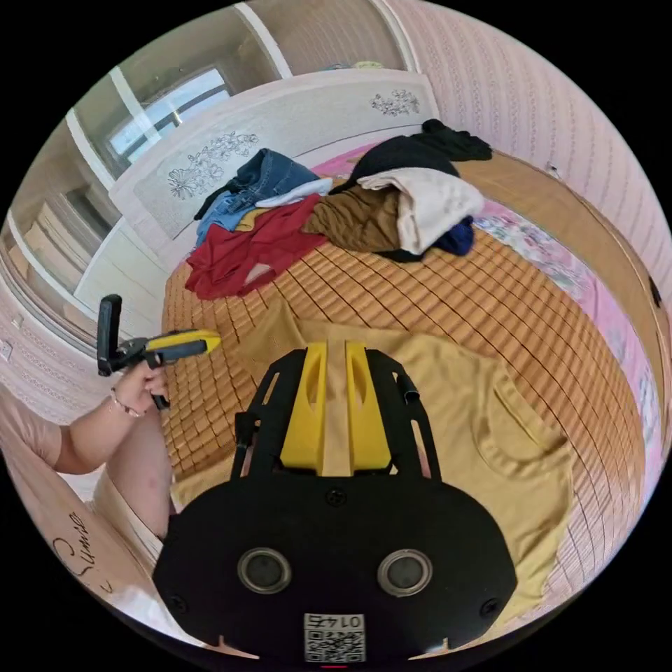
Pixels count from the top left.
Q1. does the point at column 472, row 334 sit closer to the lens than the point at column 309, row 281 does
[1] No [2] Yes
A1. [2]

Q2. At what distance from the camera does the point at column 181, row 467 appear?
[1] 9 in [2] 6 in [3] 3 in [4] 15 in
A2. [1]

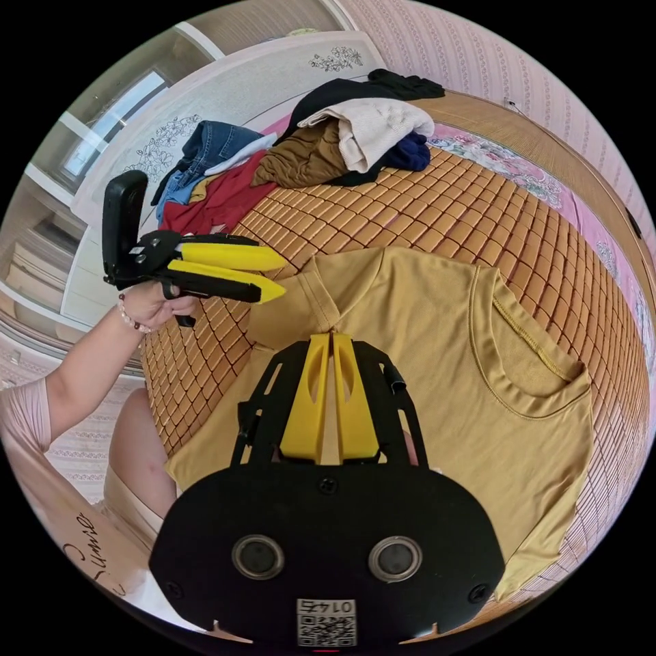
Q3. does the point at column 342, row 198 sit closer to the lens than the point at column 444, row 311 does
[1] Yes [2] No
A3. [2]

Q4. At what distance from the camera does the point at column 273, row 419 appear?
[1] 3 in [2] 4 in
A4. [1]

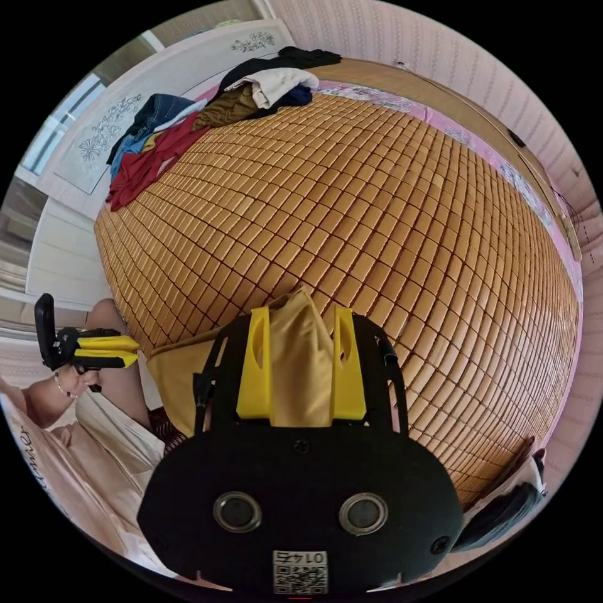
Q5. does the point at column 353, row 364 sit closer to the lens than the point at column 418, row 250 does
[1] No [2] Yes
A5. [2]

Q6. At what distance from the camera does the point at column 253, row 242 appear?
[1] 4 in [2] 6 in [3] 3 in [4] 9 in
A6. [4]

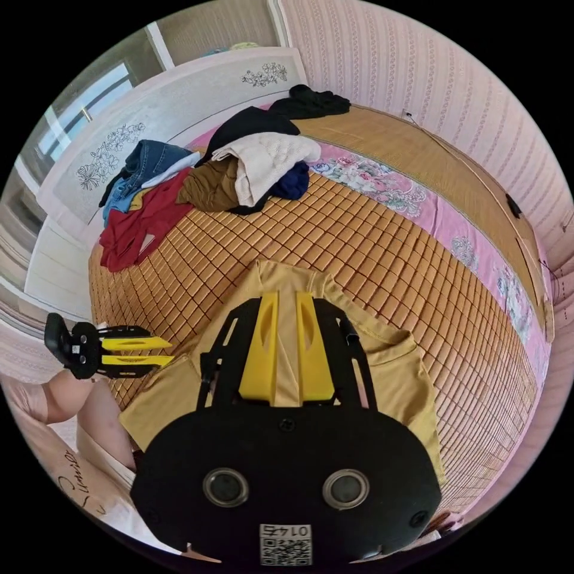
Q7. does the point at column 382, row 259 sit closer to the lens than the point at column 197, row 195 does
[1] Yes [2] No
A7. [1]

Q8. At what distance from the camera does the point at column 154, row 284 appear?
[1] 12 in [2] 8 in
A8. [1]

